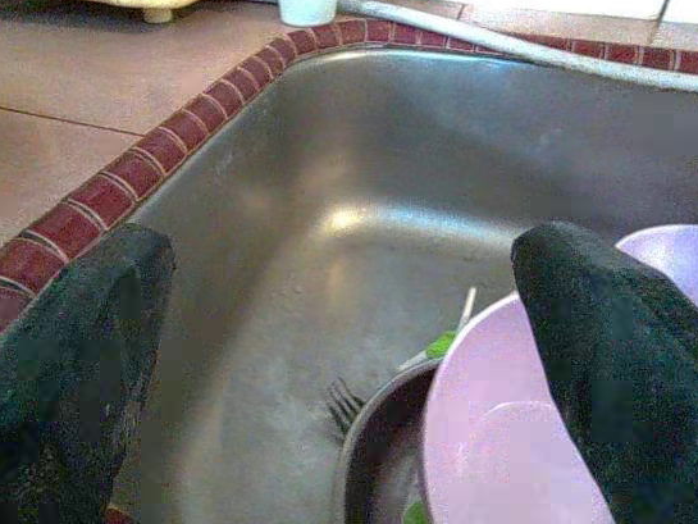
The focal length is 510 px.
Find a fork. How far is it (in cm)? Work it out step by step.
Location: (346, 405)
Endpoints: (331, 415), (354, 394)
Size in pixels = sqrt((354 - 331)^2 + (415 - 394)^2) = 31 px
Actual size: about 1.7 cm
Distance from the camera = focal length * actual size / size in pixels = 510 * 1.7 / 31 = 28.0 cm
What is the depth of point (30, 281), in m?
0.155
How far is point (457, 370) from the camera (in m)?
0.193
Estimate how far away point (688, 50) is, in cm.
30.8
